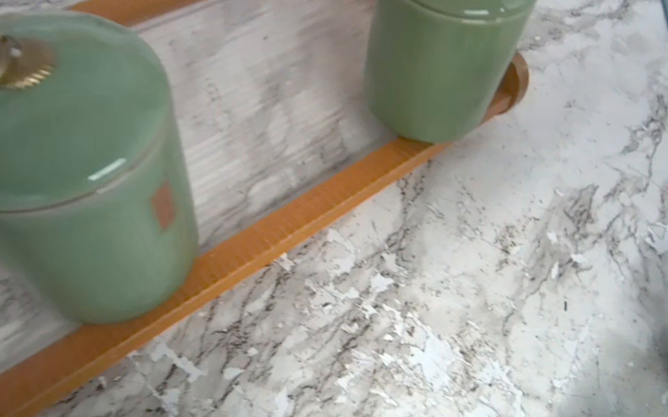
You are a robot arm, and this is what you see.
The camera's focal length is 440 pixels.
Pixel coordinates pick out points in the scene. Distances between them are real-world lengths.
What's the distance between point 666,81 and point 645,153?
=> 9.0 centimeters
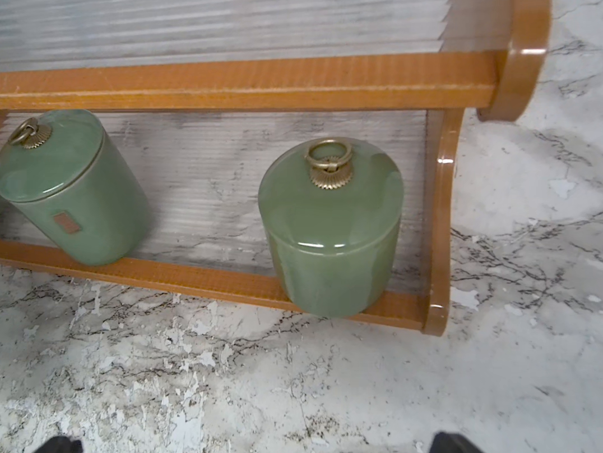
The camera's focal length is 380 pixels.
What's the distance between point 529,170 and point 404,100?
=> 20.4 centimeters
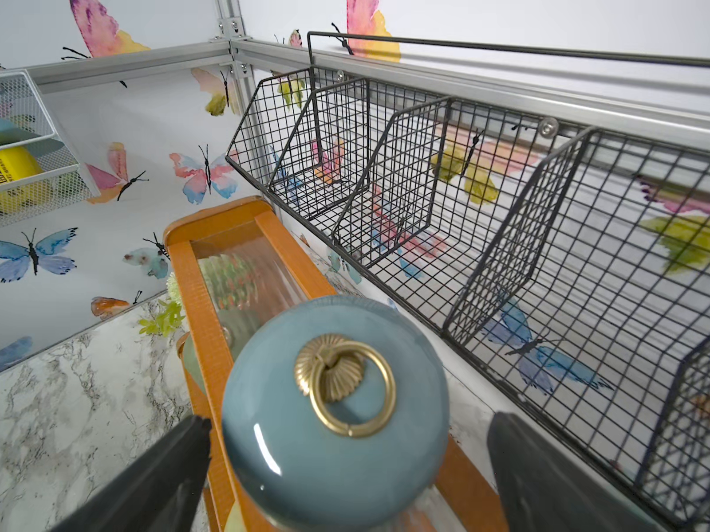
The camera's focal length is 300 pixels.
What's the distance between point 484,416 and point 159,365?
=> 54.2 centimeters
